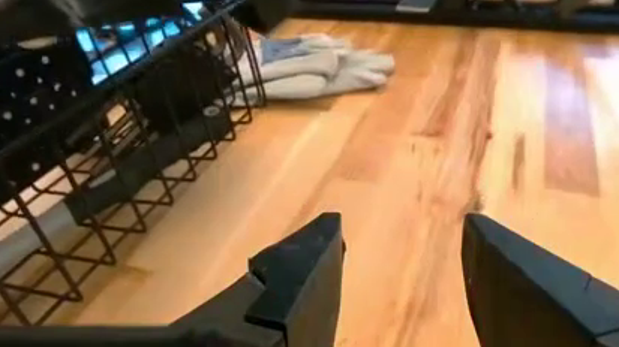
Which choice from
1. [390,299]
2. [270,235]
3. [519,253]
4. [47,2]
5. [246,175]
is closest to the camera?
[519,253]

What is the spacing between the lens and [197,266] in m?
0.363

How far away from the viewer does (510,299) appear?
3.06 inches

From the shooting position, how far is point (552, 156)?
0.420 meters

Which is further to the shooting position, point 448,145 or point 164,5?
point 448,145

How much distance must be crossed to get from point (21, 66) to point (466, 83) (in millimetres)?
443

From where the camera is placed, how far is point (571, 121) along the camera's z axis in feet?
1.513

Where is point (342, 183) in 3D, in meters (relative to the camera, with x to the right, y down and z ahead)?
(0.029, 0.008, 0.425)

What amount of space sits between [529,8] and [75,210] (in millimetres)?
627

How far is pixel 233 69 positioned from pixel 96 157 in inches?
5.91

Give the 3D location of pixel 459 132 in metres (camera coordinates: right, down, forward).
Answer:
(0.148, -0.041, 0.469)

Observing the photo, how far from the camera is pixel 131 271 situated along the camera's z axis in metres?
0.369

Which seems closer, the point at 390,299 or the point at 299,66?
the point at 390,299

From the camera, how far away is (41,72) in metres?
0.433

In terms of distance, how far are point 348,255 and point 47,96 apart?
0.992 feet

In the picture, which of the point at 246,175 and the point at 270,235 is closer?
the point at 270,235

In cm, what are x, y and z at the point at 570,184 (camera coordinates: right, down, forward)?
(21.6, 0.9, 38.6)

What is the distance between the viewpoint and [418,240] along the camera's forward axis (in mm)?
357

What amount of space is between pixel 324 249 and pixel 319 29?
69.9 cm

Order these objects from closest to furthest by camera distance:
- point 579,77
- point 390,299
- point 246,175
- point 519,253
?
1. point 519,253
2. point 390,299
3. point 246,175
4. point 579,77

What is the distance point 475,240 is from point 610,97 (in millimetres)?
501

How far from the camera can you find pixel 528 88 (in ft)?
1.723

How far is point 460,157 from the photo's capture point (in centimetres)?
43.3
